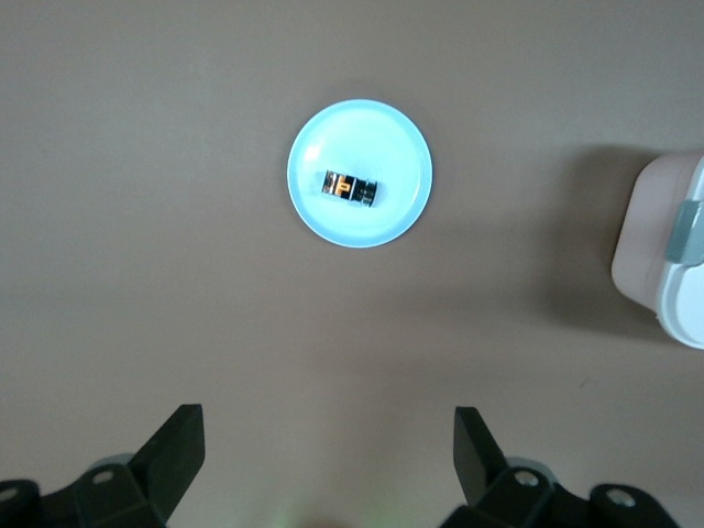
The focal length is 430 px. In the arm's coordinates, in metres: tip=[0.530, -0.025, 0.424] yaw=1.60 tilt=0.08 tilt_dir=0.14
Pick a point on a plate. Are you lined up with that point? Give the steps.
Plate: pixel (363, 130)
Spot straight below the gripper: (345, 261)
Error right in the picture ≈ 0.028 m
Error up in the picture ≈ 0.170 m
Picture right, in the arm's axes = (cos(yaw), sin(yaw)) = (cos(1.60), sin(1.60)) = (-0.029, 1.000)
Picture up, in the arm's axes = (-sin(yaw), cos(yaw)) = (-1.000, -0.029)
Move = error right × picture right + error up × picture up = 0.028 × (-0.029, 1.000) + 0.170 × (-1.000, -0.029) = (-0.171, 0.023) m
Target = tip + move = (0.530, -0.025) + (-0.171, 0.023) = (0.359, -0.002) m
Distance to move = √((-0.171)² + 0.023²) = 0.173 m
Lined up (within 0.02 m)? 0.173 ≥ 0.02, so no
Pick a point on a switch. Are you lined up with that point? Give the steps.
Switch: pixel (351, 189)
Spot straight below the gripper: (345, 261)
Error right in the picture ≈ 0.011 m
Error up in the picture ≈ 0.096 m
Picture right, in the arm's axes = (cos(yaw), sin(yaw)) = (cos(1.60), sin(1.60)) = (-0.029, 1.000)
Picture up, in the arm's axes = (-sin(yaw), cos(yaw)) = (-1.000, -0.029)
Move = error right × picture right + error up × picture up = 0.011 × (-0.029, 1.000) + 0.096 × (-1.000, -0.029) = (-0.096, 0.008) m
Target = tip + move = (0.530, -0.025) + (-0.096, 0.008) = (0.434, -0.017) m
Distance to move = √((-0.096)² + 0.008²) = 0.096 m
Lined up (within 0.02 m)? 0.096 ≥ 0.02, so no
